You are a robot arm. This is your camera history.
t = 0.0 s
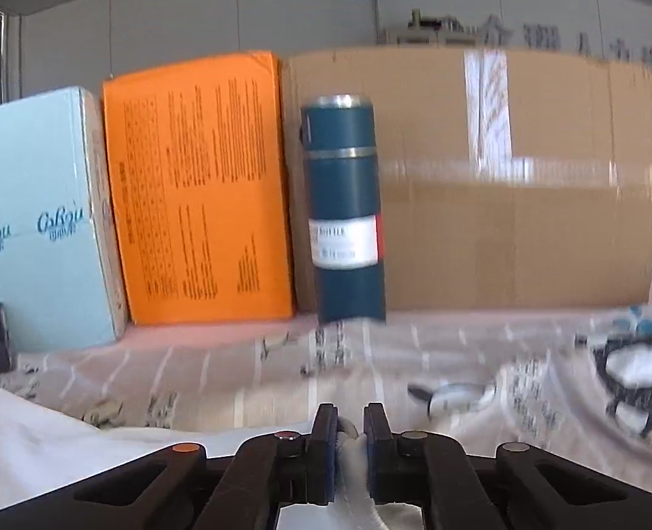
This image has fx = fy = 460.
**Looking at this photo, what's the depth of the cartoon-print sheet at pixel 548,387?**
29.0 cm

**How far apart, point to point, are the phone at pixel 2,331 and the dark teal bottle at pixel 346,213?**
37.6 cm

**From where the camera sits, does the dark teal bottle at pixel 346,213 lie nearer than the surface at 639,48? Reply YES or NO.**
YES

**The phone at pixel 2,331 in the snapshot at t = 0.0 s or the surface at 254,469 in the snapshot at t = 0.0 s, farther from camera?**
the phone at pixel 2,331 in the snapshot at t = 0.0 s

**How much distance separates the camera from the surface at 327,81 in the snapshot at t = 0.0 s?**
43.8 cm

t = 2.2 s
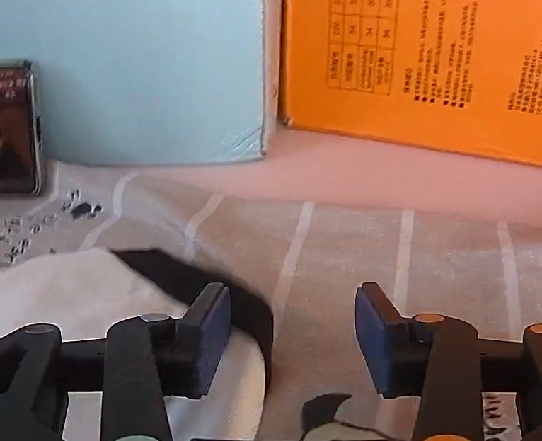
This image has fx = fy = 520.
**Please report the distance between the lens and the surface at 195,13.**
24.3 cm

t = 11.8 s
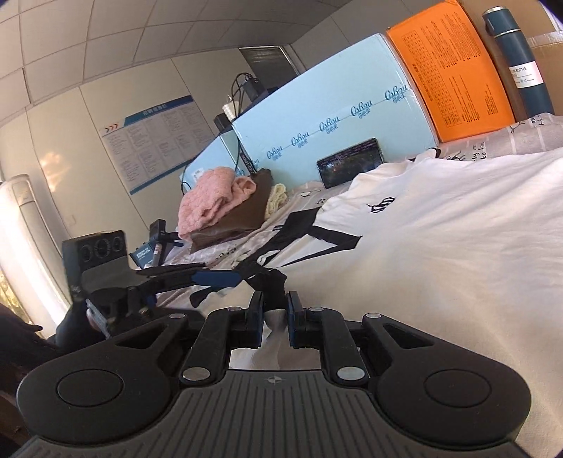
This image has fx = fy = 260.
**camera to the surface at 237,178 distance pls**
67.1 cm

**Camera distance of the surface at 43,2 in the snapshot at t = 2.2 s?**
23.3 cm

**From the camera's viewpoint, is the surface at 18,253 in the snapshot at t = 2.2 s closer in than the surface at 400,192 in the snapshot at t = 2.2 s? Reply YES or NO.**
YES

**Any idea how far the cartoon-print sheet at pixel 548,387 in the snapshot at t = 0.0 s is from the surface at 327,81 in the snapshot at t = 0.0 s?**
34.3 cm

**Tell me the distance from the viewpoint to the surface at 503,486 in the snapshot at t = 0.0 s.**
7.3 cm

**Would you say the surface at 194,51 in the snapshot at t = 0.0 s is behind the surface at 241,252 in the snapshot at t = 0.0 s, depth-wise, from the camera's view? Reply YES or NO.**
YES

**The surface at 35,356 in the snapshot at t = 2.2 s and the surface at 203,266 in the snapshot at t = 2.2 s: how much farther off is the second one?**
13.9 cm

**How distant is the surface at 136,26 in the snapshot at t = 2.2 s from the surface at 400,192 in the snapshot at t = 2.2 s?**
16.0 cm

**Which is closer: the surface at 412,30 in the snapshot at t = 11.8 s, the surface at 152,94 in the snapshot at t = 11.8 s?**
the surface at 412,30 in the snapshot at t = 11.8 s

